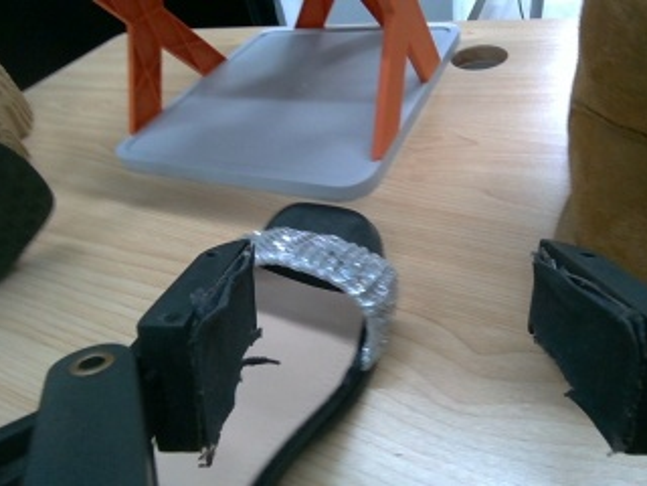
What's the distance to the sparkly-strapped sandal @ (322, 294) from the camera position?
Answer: about 0.220 metres
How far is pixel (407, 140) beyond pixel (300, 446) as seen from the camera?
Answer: about 0.147 metres
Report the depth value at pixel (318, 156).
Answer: about 0.315 metres
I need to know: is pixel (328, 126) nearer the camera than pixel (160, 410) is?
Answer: no
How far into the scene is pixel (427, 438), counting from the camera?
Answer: about 0.175 metres
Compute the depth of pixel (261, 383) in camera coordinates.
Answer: about 0.203 metres
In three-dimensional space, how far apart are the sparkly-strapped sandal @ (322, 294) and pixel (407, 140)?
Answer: about 0.154 metres
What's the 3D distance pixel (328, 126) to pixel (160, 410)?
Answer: about 0.296 metres
